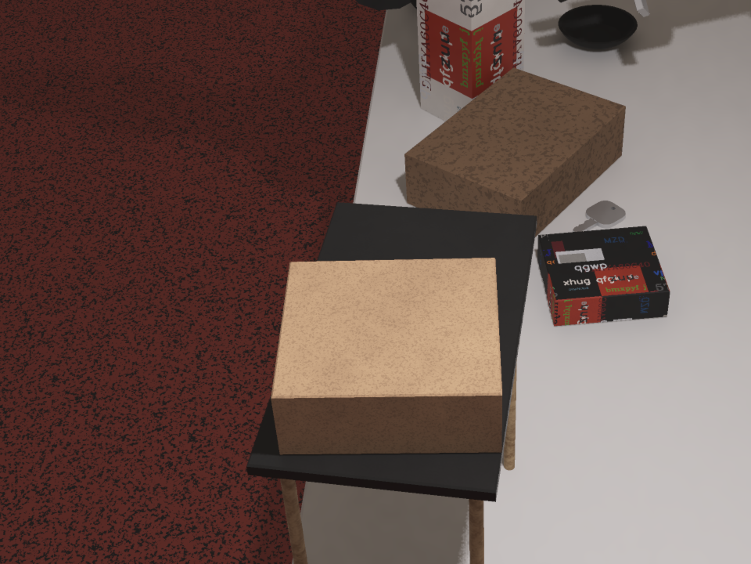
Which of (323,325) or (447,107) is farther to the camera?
(447,107)

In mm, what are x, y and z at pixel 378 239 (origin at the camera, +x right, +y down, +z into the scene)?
(2, -24, 711)

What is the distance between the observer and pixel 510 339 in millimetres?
644

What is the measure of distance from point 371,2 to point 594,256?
0.33 meters

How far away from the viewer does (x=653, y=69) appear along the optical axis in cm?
118.7

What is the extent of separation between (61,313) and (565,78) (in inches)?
39.21

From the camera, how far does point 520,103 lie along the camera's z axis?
1.06 meters

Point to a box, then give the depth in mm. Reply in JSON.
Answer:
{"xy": [389, 358], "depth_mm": 583}

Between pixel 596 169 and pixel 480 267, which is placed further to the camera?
pixel 596 169

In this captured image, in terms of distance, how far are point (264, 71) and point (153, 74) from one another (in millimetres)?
211

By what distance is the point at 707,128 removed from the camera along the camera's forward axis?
1110mm

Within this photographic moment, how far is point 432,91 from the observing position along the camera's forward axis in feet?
3.72

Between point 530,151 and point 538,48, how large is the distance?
0.818 ft

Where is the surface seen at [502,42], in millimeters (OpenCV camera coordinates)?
(109, -205, 1090)

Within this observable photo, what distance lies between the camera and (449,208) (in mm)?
1022

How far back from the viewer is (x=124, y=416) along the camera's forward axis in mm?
1735

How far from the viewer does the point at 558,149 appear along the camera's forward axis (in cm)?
101.2
